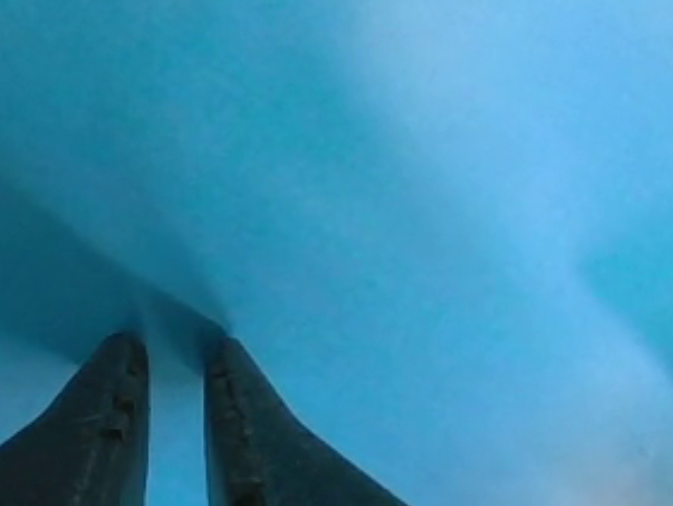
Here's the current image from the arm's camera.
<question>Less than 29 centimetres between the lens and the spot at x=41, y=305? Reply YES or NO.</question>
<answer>YES.</answer>
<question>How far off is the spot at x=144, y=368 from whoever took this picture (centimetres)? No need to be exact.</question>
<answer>Roughly 14 centimetres.</answer>
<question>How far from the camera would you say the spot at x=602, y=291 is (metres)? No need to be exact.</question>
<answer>It's about 0.15 metres away.</answer>
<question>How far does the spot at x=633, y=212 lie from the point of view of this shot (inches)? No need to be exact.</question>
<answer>I'd say 6 inches.</answer>
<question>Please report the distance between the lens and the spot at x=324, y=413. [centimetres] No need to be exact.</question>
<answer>It's about 16 centimetres away.</answer>
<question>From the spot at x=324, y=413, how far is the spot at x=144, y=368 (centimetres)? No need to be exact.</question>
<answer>Close to 3 centimetres.</answer>
